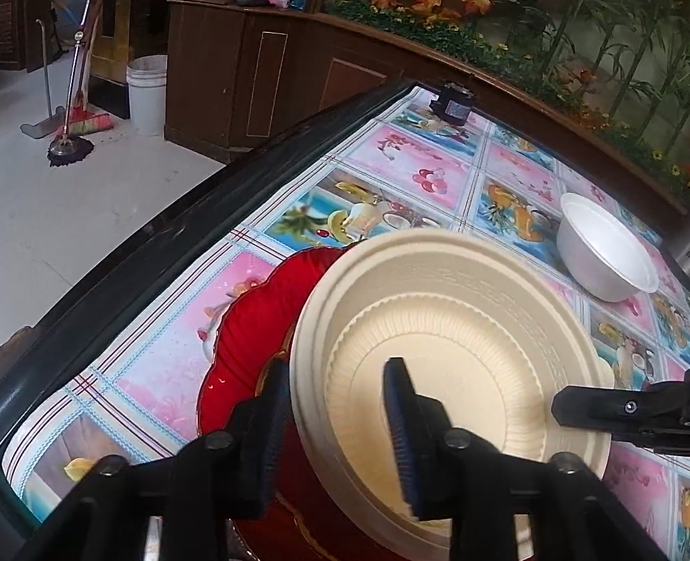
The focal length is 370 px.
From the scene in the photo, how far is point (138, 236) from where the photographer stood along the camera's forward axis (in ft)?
0.768

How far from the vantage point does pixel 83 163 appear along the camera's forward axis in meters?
1.339

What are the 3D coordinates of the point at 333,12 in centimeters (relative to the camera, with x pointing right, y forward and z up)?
(-4.1, 114.6, 102.8)

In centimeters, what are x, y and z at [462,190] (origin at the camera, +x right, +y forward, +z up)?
(13.1, 38.8, 9.9)

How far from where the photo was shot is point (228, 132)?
1.434m

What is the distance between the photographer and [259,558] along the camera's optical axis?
0.324 feet

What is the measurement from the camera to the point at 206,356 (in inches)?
7.40

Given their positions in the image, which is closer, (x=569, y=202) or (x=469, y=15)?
(x=569, y=202)

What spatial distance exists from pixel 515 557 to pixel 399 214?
11.82 inches

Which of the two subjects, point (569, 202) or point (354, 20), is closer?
point (569, 202)

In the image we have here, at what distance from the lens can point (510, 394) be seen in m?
0.167

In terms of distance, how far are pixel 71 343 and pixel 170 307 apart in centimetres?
6.6

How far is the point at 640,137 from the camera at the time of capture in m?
1.004

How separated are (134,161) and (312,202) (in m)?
1.538

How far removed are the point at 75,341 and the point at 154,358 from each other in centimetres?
5.0

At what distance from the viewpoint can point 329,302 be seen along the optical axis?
0.136 metres

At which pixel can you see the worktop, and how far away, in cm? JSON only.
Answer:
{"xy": [400, 180], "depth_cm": 36.6}

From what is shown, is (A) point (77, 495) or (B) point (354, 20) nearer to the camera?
(A) point (77, 495)
